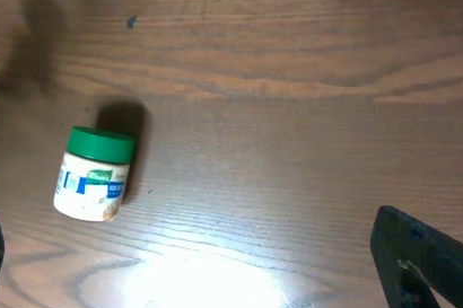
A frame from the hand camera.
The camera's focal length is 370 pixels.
[request] How far left/right must the TCP travel to sit in line with the green-lidded jar?
A) right by 78 millimetres
B) left by 78 millimetres
[reply] B) left by 78 millimetres
[request] How much more forward travel do the fingers need to be level with the green-lidded jar?
A) 230 millimetres
B) 498 millimetres
C) 106 millimetres
[reply] A) 230 millimetres
